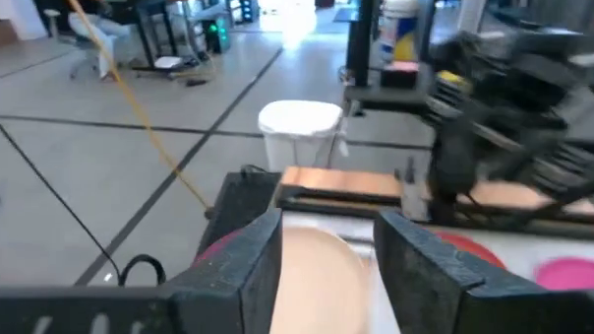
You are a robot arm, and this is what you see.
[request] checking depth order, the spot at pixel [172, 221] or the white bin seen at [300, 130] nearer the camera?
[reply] The white bin seen at [300, 130], I think.
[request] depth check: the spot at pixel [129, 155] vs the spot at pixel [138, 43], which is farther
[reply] the spot at pixel [138, 43]
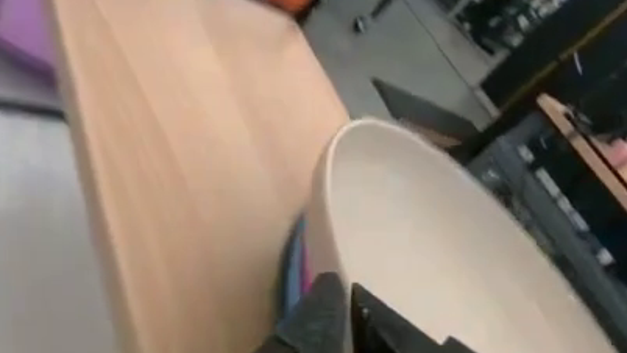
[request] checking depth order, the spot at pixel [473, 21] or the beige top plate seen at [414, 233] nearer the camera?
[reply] The beige top plate seen at [414, 233], I think.
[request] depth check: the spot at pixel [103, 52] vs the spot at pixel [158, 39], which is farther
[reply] the spot at pixel [158, 39]
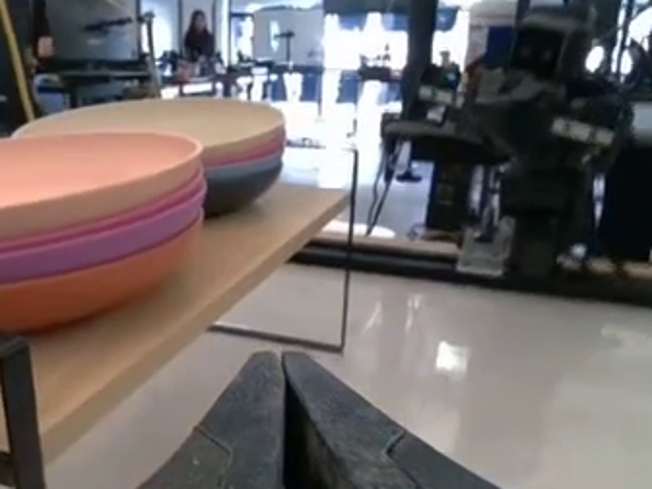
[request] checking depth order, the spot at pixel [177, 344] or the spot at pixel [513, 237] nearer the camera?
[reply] The spot at pixel [177, 344], I think.
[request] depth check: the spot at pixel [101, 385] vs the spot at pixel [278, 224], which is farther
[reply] the spot at pixel [278, 224]
